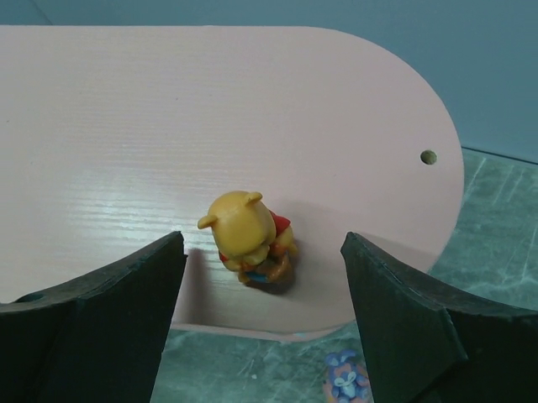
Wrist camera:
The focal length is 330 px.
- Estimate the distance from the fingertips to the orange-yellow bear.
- 1.4 in
